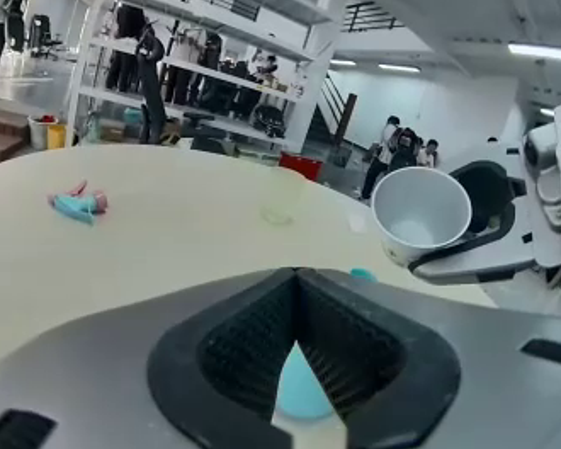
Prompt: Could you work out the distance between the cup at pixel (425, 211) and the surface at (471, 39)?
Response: Approximately 4.625m.

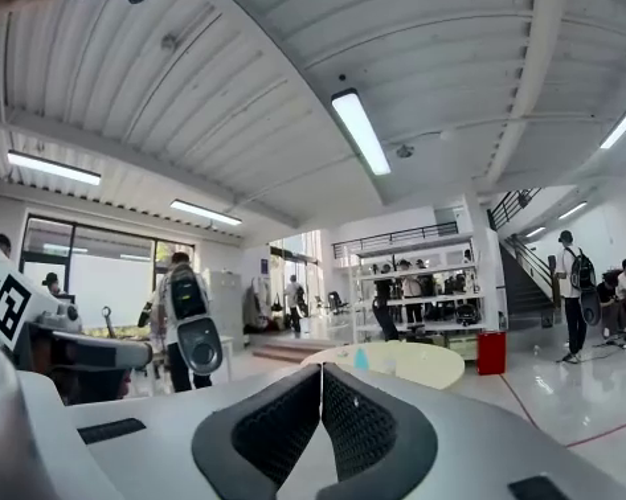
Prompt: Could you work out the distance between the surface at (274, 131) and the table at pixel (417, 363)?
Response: Approximately 2.385m.

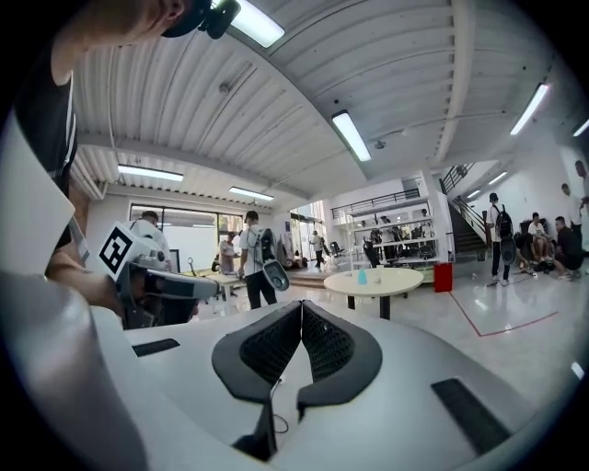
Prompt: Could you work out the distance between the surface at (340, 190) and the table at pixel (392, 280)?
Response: Approximately 3.319m.

